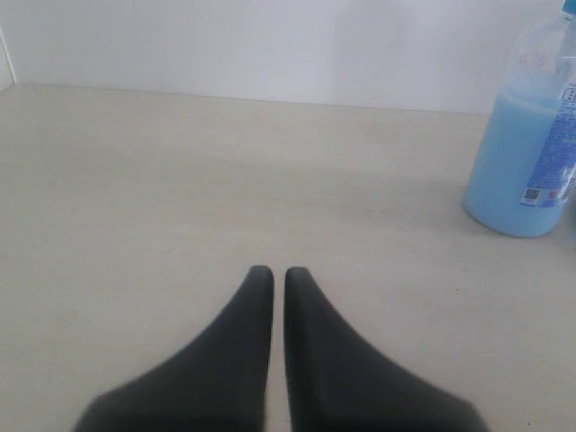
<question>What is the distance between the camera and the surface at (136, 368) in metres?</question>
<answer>The surface at (136, 368) is at a depth of 0.283 m.</answer>
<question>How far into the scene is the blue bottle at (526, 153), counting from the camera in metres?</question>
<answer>Seen from the camera, the blue bottle at (526, 153) lies at a depth of 0.374 m.</answer>
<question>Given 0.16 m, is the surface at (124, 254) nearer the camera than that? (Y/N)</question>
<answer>N</answer>
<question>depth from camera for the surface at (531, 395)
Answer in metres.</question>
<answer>Along the camera's viewing axis, the surface at (531, 395) is 0.273 m out.</answer>
